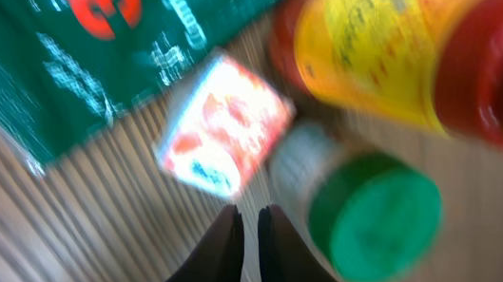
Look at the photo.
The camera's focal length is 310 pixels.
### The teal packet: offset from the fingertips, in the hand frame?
You'd move 3.0 inches left, 1.9 inches up and 3.1 inches forward.

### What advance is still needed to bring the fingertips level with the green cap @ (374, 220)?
1.6 inches from the fingertips.

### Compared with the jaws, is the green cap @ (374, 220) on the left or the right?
Right, I think.

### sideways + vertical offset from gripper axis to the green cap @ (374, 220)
To line the gripper up with the green cap @ (374, 220) in its own frame, it should move 2.3 inches right and 1.5 inches down.

